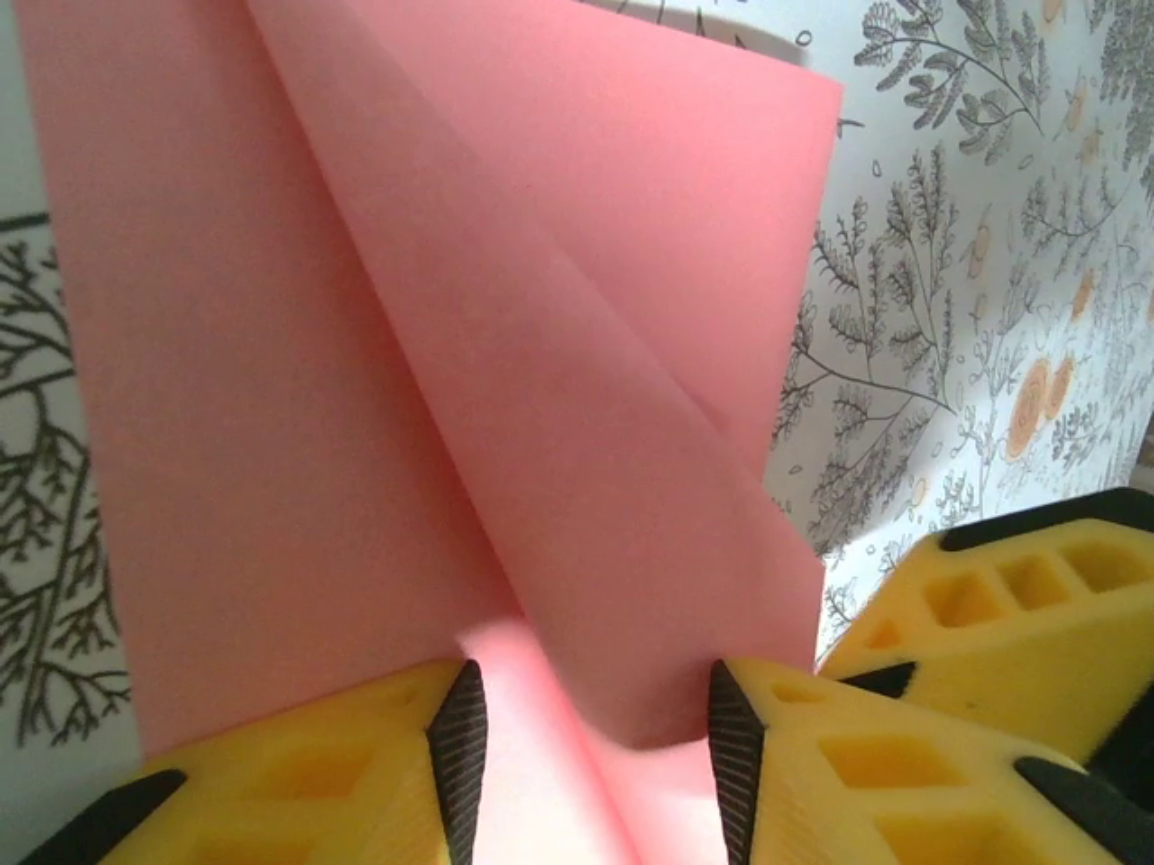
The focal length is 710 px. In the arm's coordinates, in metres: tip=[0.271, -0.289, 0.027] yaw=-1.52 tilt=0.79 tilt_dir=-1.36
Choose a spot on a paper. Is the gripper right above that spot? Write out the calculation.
Paper: at (311, 505)
Going straight down, the gripper lands at: (578, 678)
Error right in the image ≈ -0.028 m
Error up in the image ≈ 0.032 m
Image right, in the arm's axes = (cos(yaw), sin(yaw)) = (cos(-1.52), sin(-1.52)) = (0.051, -0.999)
Image up, in the arm's axes = (-sin(yaw), cos(yaw)) = (0.999, 0.051)
Move = error right × image right + error up × image up = -0.028 × (0.051, -0.999) + 0.032 × (0.999, 0.051) = (0.031, 0.030) m
New position = tip + move = (0.271, -0.289) + (0.031, 0.030) = (0.302, -0.259) m
Length of the move = √(0.031² + 0.030²) = 0.043 m
Lined up (within 0.02 m)? 0.043 ≥ 0.02, so no
